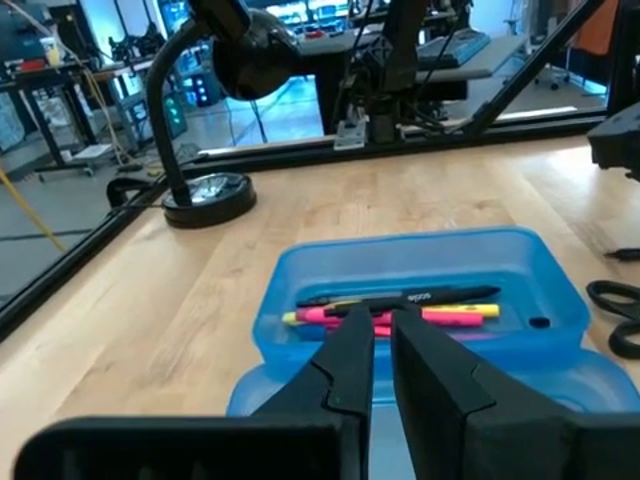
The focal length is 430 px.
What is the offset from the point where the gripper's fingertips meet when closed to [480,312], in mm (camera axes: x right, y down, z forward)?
(106, 34, 207)

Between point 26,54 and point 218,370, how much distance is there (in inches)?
175.78

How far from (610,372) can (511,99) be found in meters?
0.513

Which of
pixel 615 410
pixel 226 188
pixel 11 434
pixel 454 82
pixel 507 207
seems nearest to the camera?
pixel 615 410

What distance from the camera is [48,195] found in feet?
11.804

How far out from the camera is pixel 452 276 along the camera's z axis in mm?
372

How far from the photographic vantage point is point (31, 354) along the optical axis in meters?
0.380

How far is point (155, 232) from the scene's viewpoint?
22.42 inches

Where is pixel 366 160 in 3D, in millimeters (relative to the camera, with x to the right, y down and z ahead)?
(74, -126, 688)

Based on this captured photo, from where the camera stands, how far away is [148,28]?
4.263m

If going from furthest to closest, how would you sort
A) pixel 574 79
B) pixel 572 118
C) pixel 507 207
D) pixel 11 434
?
pixel 574 79 > pixel 572 118 > pixel 507 207 > pixel 11 434

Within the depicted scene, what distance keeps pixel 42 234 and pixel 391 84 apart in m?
2.974

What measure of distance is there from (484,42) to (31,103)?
12.523 feet

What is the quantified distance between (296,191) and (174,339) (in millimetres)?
311

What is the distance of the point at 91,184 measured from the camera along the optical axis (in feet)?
12.023

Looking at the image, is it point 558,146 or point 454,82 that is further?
point 454,82

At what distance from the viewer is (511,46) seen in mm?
1043

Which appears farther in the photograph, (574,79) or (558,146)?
(574,79)

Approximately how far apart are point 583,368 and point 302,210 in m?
0.379

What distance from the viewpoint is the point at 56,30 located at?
3.588m

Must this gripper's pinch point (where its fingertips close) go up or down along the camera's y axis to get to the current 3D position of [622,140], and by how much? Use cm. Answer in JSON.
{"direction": "up", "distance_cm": 10.0}

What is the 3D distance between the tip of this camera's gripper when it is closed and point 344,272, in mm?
281

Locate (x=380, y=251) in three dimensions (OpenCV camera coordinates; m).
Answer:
(0.054, 0.010, 0.379)

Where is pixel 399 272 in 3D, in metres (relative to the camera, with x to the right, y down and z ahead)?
(0.071, 0.029, 0.383)

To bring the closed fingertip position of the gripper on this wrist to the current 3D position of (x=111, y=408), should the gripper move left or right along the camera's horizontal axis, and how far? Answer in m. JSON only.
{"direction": "left", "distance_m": 0.161}

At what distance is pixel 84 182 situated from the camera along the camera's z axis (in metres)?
3.737

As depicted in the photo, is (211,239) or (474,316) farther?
(211,239)
